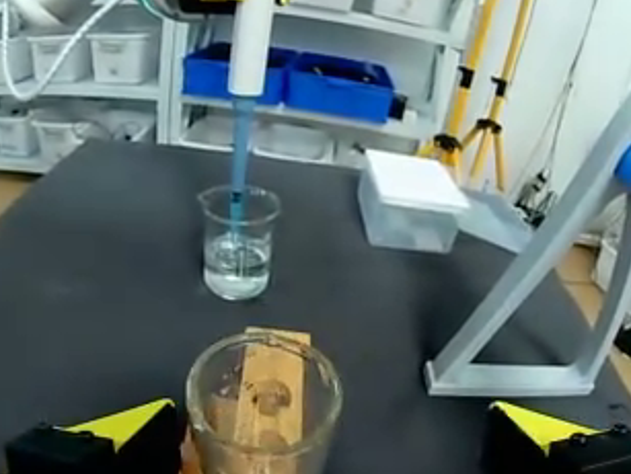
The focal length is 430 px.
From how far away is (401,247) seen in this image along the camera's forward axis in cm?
48.4

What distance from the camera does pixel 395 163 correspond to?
521 mm

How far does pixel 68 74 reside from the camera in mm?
1664

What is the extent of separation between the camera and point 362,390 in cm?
30.7

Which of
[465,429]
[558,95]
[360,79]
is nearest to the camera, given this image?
[465,429]

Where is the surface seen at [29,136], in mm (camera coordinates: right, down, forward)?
(-1476, -531, 1847)

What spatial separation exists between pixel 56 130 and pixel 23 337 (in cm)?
185.2

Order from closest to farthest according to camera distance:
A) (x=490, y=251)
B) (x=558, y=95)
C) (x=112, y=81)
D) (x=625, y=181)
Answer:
(x=625, y=181), (x=490, y=251), (x=112, y=81), (x=558, y=95)

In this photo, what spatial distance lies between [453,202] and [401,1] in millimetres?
1309

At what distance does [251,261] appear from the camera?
353 mm

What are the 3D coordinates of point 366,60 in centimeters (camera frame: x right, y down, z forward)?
(25.7, -91.7, 210.8)

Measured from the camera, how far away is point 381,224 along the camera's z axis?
0.470 m

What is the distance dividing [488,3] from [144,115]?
158.9 centimetres

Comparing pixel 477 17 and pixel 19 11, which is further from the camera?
pixel 477 17

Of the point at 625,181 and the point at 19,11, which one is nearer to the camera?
the point at 625,181

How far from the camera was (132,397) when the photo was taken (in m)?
0.269

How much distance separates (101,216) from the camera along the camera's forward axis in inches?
17.76

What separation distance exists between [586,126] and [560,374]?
250.9 centimetres

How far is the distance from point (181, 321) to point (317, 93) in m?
1.429

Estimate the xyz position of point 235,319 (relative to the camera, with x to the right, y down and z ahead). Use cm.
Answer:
(-6.7, 6.8, 35.4)

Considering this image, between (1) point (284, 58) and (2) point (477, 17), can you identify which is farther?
(1) point (284, 58)

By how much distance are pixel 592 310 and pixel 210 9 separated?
2.080 meters

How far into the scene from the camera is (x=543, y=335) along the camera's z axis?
385mm
